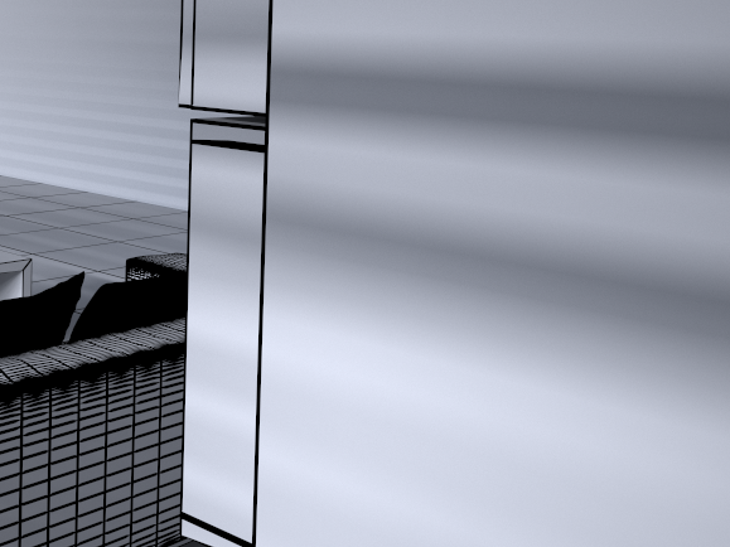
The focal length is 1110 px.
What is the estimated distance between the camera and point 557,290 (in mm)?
610

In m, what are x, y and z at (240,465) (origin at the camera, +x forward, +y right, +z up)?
(1.07, -0.12, -0.18)

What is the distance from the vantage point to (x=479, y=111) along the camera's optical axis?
2.05ft

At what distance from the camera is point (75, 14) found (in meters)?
8.57

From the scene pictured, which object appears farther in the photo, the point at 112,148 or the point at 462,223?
the point at 112,148

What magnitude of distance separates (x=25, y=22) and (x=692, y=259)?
9.19 m

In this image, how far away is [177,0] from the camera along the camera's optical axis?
7.79 meters

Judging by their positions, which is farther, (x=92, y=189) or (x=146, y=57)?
(x=92, y=189)

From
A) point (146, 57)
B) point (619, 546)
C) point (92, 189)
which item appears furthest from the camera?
point (92, 189)

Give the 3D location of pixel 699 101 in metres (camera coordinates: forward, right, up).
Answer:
(0.54, 0.16, 0.08)

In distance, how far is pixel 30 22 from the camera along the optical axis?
8.96 metres

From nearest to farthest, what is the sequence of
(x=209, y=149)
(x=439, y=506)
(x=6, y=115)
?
1. (x=439, y=506)
2. (x=209, y=149)
3. (x=6, y=115)

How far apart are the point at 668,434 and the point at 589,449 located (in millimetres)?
48

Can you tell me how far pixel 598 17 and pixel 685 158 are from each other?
0.09 meters

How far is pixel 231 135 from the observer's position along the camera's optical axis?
102 centimetres

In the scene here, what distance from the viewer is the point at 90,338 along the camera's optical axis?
8.71 feet

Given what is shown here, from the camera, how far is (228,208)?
40.7 inches

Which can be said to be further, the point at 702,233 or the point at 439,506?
the point at 439,506

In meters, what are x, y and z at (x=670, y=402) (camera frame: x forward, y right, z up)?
(0.58, 0.15, -0.06)

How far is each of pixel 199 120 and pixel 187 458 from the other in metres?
0.33

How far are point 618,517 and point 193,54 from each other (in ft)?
2.03

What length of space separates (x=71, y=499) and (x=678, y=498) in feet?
6.75

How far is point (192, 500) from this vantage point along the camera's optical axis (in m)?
1.12
